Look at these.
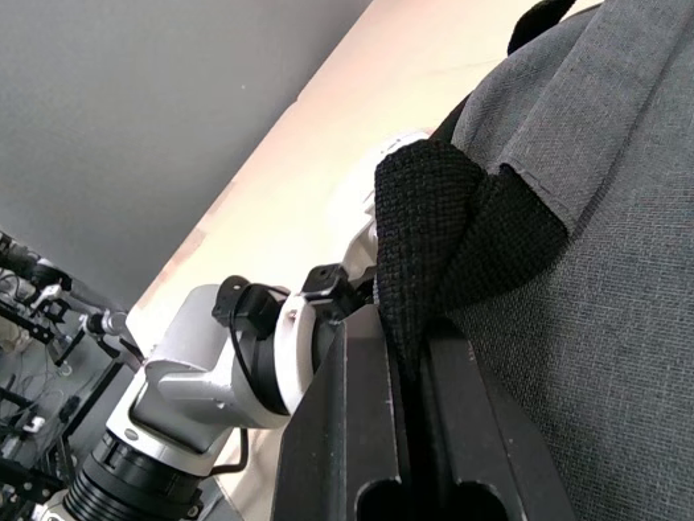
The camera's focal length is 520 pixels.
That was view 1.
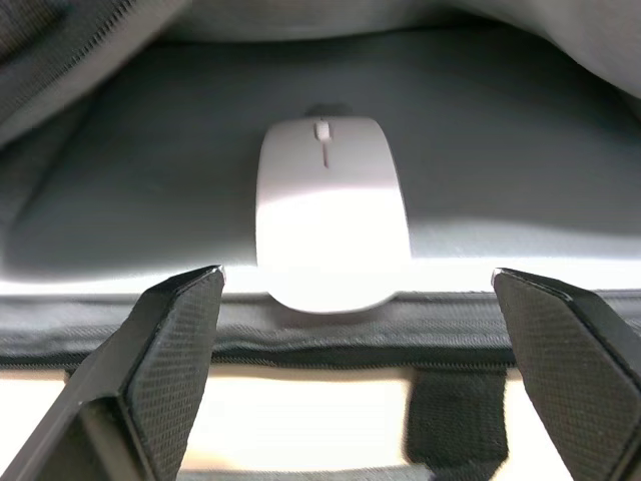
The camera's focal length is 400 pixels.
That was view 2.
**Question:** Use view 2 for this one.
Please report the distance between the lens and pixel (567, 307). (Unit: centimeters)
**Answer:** Pixel (567, 307) sits about 7.3 cm away.

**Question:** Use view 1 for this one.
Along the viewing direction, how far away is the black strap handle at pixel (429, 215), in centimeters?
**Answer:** That's 9.4 cm.

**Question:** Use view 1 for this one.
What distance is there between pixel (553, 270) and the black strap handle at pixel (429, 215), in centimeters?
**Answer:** roughly 2.9 cm

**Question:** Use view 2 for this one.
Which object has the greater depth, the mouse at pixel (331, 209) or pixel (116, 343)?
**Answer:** That would be the mouse at pixel (331, 209).

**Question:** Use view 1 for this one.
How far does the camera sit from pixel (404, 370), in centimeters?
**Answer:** Around 7.7 cm.

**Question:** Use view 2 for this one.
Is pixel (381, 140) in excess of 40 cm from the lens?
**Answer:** No.

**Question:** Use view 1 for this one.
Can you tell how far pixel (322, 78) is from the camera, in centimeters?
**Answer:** 70.6 cm or so.

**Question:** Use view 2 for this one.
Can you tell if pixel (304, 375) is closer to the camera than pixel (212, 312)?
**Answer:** No.

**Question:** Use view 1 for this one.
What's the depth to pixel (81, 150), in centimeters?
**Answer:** Pixel (81, 150) sits about 64.9 cm away.

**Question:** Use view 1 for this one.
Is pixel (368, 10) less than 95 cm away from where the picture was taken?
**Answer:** Yes.

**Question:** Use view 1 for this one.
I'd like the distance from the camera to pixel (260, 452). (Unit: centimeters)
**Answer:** The camera is 31.4 cm from pixel (260, 452).

